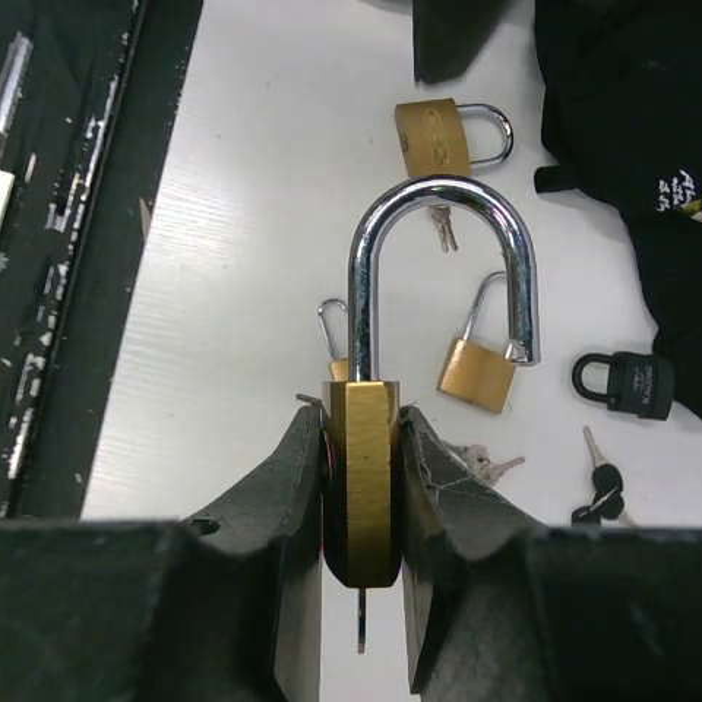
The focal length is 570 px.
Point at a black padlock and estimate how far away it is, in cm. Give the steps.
Pixel: (622, 383)
Endpoints: (571, 377), (674, 389)
Size in the image = sqrt((674 - 571)^2 + (389 - 377)^2) = 104 px
True size: about 8.9 cm
Depth = focal length * true size / size in the image = 570 * 8.9 / 104 = 48.8 cm
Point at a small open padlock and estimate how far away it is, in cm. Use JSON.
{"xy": [478, 370], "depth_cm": 45.5}
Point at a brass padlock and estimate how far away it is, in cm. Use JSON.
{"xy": [366, 484], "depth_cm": 10.7}
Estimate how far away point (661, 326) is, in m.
0.508
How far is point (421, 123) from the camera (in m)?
0.458
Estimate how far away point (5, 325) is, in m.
0.383
